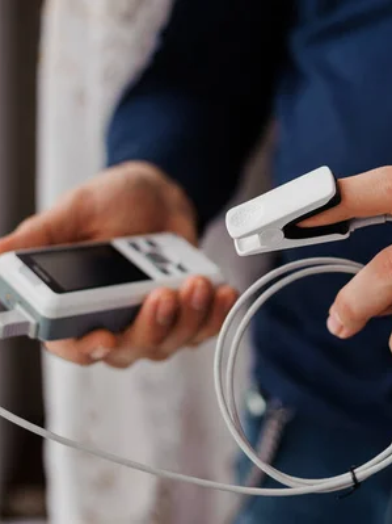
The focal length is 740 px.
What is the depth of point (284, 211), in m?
0.36
